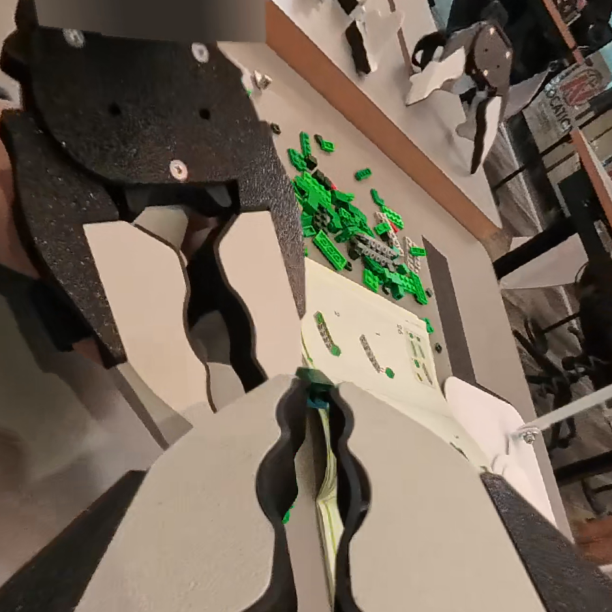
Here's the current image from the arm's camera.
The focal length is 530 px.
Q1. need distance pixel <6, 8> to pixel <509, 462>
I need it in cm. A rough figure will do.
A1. 48 cm

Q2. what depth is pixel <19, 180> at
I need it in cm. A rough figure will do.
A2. 16 cm

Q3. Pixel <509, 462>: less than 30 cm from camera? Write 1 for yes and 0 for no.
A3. 0

